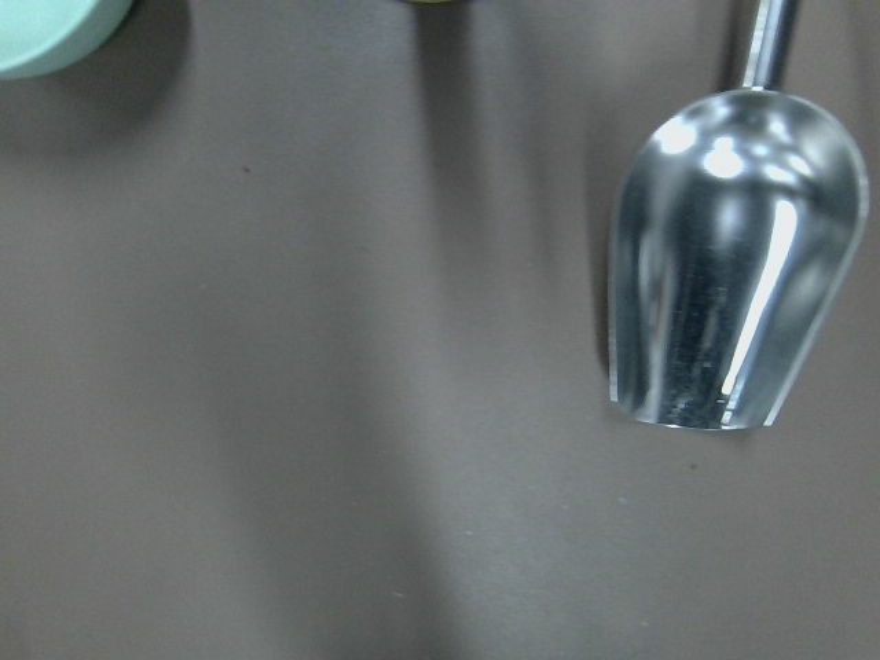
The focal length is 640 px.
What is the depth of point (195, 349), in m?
0.305
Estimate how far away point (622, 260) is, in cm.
26.6
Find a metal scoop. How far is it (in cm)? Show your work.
Pixel: (744, 205)
Edge pixels: (643, 420), (795, 98)
Apparent span = √((795 − 643)² + (420 − 98)²) = 356 px
Actual span ≈ 14.4 cm
Distance from the camera = focal length × actual span / apparent span = 640 × 14.4 / 356 = 25.9 cm
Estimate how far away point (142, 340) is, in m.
0.305
